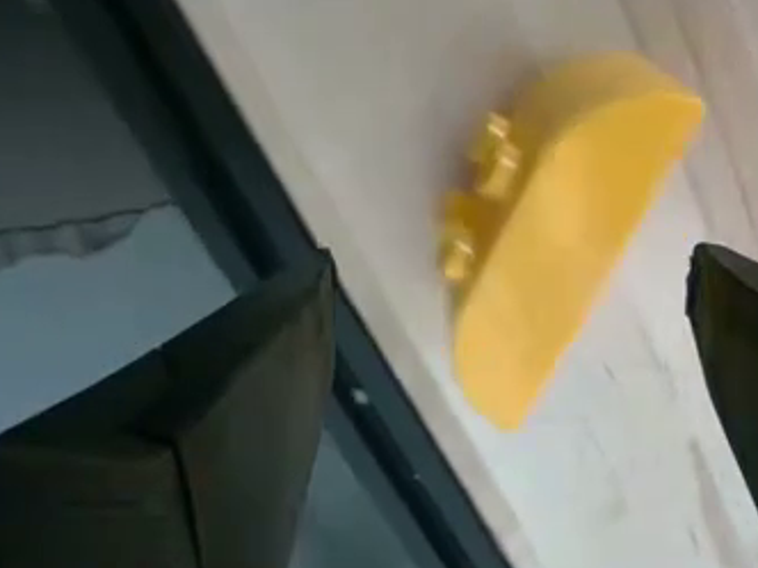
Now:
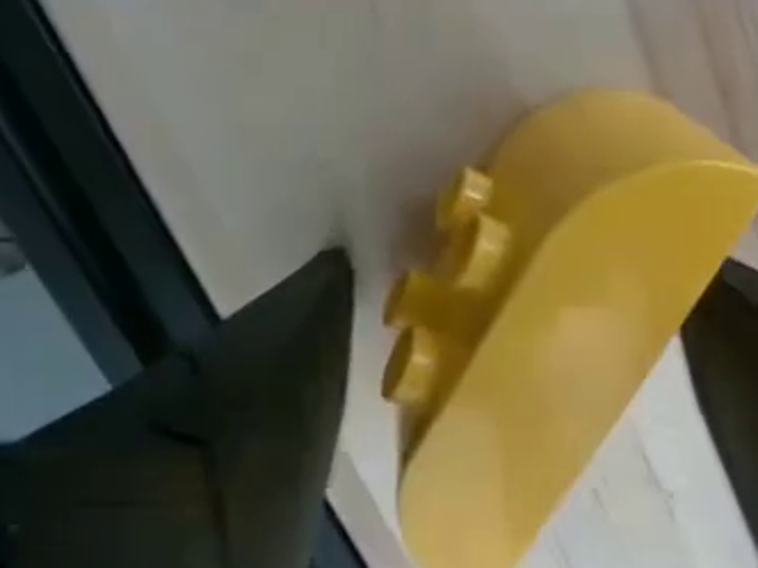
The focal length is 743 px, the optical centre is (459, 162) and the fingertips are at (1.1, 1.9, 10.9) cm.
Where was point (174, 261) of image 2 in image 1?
[278, 193]
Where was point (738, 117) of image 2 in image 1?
[704, 66]
